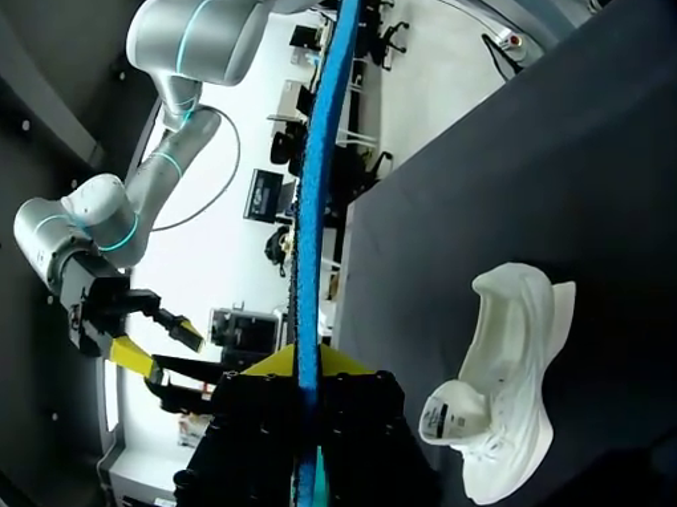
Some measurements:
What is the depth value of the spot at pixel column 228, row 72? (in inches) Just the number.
10.8

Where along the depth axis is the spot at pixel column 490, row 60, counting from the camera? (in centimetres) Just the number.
121.4

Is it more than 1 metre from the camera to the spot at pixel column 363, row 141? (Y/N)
Y

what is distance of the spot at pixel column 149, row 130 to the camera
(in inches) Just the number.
94.3

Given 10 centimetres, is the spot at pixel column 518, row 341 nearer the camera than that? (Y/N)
N

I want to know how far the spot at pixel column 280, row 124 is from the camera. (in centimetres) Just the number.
308.6

